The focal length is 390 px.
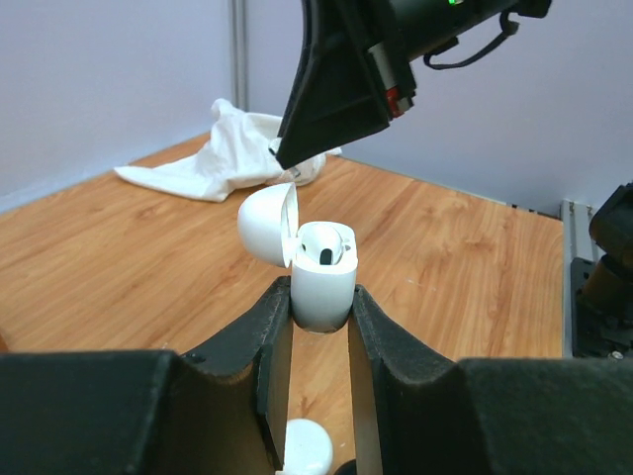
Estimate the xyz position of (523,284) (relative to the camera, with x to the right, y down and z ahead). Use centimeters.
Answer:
(25.9, 5.6, 49.4)

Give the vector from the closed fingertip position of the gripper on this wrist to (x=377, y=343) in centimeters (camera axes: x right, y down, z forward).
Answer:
(1.3, 0.4, -6.4)

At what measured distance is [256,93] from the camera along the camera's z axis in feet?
2.980

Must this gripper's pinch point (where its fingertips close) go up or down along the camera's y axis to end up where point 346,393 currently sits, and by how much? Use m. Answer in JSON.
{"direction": "down", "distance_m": 0.118}

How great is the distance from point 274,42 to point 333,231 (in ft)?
2.719

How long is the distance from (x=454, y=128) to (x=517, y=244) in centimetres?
28.4

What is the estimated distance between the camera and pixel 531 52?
2.061ft

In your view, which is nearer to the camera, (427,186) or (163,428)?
(163,428)

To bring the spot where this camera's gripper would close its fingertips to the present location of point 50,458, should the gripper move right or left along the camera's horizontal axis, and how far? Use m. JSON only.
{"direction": "left", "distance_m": 0.020}

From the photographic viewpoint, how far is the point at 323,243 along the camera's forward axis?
0.118 meters

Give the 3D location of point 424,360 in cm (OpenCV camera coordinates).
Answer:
(2.0, 2.3, 7.5)

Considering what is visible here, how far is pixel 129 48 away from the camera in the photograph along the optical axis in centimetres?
64.0

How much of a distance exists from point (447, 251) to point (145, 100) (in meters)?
0.594

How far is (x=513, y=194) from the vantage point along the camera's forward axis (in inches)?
29.56

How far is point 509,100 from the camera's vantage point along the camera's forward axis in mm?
676

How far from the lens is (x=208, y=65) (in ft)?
2.666

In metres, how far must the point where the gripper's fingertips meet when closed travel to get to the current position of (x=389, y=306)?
0.308

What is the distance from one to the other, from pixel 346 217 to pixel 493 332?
10.50 inches

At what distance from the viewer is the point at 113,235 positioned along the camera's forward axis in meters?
0.508

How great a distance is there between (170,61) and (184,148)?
0.161 metres

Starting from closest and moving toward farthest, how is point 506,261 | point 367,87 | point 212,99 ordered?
1. point 367,87
2. point 506,261
3. point 212,99

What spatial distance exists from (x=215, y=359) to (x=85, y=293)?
42.1 centimetres

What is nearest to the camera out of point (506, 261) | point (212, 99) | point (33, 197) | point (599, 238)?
point (599, 238)

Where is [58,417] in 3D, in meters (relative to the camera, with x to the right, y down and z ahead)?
(-0.021, 0.014, 0.031)

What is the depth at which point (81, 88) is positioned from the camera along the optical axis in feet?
1.949

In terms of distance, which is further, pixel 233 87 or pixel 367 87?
pixel 233 87

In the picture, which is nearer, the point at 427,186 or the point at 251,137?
the point at 251,137
